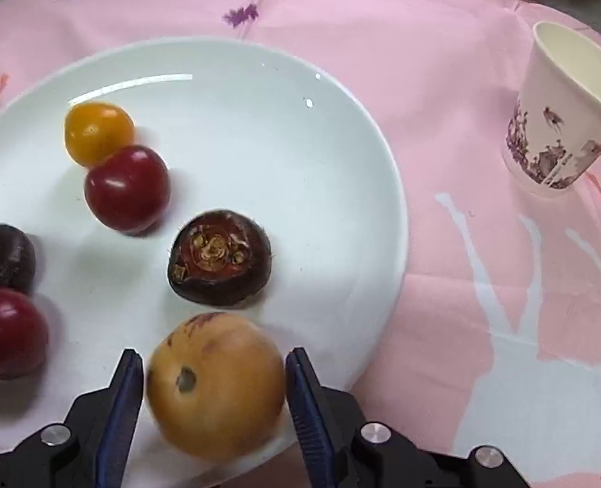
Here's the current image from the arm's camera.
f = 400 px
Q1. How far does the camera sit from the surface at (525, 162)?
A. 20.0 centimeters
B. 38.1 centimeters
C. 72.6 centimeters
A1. A. 20.0 centimeters

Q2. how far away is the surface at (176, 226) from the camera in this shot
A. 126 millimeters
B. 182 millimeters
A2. B. 182 millimeters

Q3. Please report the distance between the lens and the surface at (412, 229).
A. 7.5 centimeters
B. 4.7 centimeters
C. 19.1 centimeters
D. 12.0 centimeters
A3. C. 19.1 centimeters

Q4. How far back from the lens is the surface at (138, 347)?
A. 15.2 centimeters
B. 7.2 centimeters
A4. A. 15.2 centimeters

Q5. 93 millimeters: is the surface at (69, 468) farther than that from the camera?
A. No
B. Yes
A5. A. No

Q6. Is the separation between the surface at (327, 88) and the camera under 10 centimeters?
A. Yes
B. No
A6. B. No

